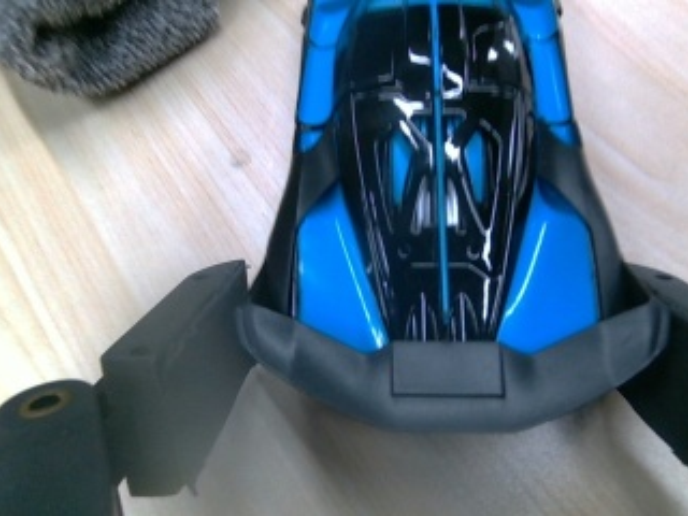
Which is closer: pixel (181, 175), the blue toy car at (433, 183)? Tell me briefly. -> The blue toy car at (433, 183), I think.
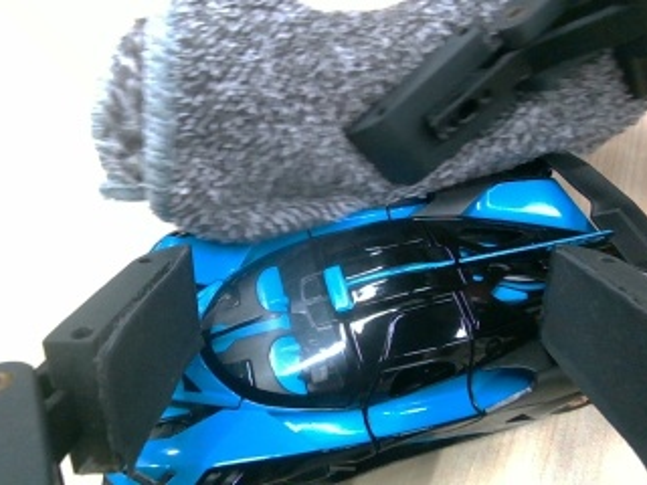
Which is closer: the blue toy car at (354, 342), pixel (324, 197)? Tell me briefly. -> The blue toy car at (354, 342), I think.
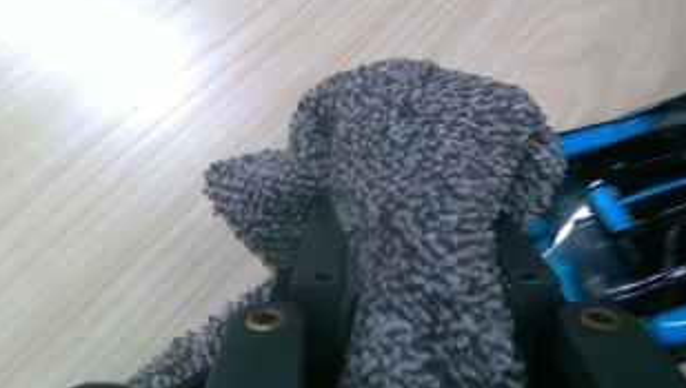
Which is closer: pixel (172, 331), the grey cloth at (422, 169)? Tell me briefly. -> The grey cloth at (422, 169), I think.
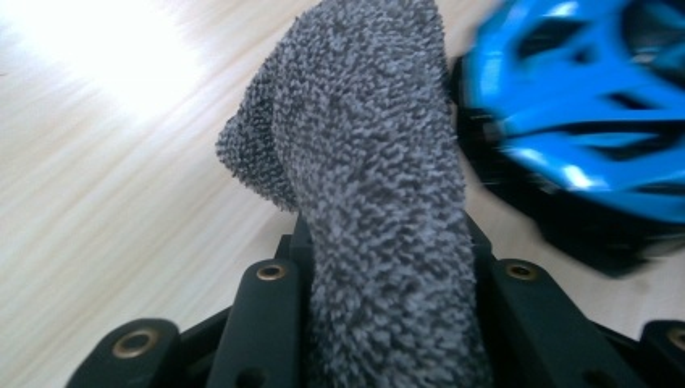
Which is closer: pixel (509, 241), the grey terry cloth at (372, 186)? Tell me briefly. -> The grey terry cloth at (372, 186), I think.
